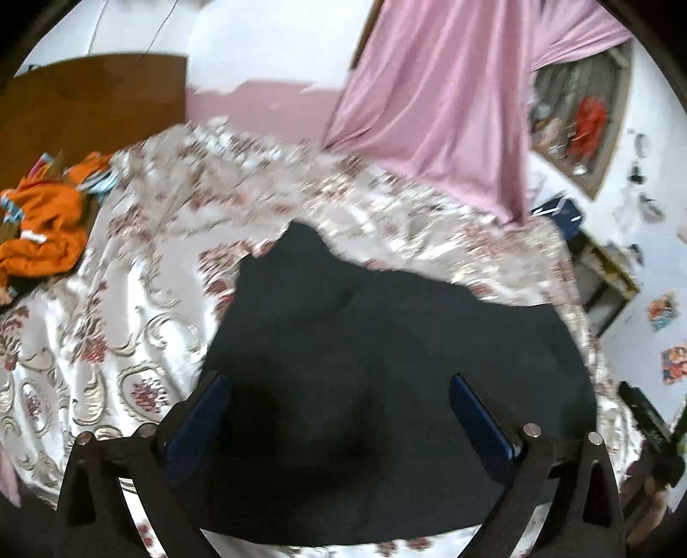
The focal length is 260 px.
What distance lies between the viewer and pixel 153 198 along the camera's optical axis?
527mm

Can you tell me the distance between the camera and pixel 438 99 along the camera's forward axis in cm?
92.0

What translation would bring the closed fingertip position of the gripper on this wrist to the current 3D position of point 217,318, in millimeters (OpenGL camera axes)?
(-126, 14, -125)

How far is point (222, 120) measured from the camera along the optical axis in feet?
3.39

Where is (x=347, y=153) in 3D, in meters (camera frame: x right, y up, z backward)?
(0.040, 0.660, -1.076)

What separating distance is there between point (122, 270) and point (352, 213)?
46.1 centimetres

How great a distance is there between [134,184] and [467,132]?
4.493ft

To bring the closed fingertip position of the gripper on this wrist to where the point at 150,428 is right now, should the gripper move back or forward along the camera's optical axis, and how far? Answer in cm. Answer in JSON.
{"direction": "back", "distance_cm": 6.9}

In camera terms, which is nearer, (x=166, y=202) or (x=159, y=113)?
(x=166, y=202)

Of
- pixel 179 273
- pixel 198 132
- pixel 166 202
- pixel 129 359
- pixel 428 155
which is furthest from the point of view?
pixel 428 155

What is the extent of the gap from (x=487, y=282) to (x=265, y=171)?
0.59 metres

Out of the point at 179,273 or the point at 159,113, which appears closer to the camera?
the point at 179,273

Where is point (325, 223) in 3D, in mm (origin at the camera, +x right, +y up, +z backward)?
(-24, 142, -490)

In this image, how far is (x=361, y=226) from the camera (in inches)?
21.90

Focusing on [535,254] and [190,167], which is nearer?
[190,167]

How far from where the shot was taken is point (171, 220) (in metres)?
0.37

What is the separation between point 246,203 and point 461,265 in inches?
18.86

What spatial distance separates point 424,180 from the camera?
1175mm

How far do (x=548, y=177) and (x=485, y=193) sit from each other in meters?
0.57

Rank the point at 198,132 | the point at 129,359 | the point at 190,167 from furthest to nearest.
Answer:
the point at 198,132 → the point at 190,167 → the point at 129,359

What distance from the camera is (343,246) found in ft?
1.57

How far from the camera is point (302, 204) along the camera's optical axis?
0.50m

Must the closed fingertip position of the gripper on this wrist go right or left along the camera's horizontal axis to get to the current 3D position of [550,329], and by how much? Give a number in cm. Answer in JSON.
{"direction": "right", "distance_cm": 30.0}

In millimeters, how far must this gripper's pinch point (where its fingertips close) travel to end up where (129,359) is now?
224

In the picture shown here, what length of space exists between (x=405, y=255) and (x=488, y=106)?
1.03m

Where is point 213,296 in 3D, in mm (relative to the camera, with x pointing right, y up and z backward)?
(-139, 2, -272)

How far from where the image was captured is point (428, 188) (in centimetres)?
102.1
